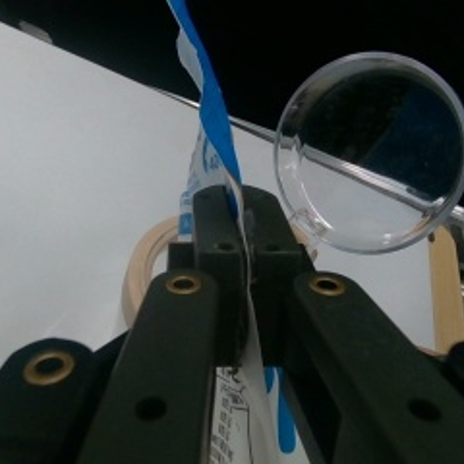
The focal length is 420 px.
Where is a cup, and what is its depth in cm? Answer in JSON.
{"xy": [376, 157], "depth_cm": 17.9}
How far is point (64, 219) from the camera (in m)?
0.293
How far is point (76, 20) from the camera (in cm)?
111.1
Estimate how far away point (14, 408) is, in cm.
5.4
